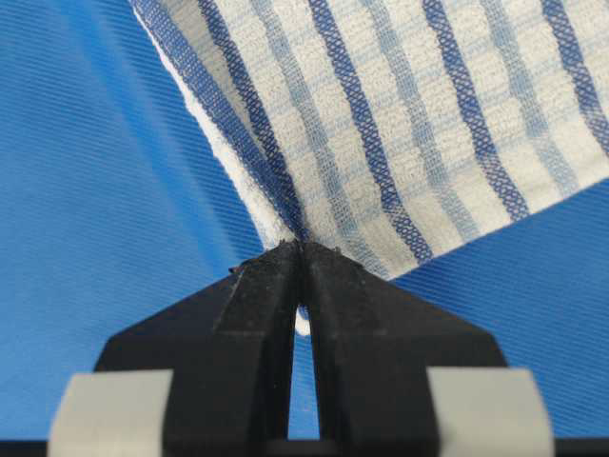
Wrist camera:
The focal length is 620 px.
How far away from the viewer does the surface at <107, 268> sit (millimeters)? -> 180 millimeters.
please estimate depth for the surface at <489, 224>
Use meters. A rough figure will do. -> 0.16 meters.
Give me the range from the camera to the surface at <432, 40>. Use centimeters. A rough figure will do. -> 15 centimeters.
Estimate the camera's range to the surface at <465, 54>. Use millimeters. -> 155 millimeters.
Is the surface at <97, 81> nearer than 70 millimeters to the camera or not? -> No.
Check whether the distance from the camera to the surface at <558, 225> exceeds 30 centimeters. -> No.
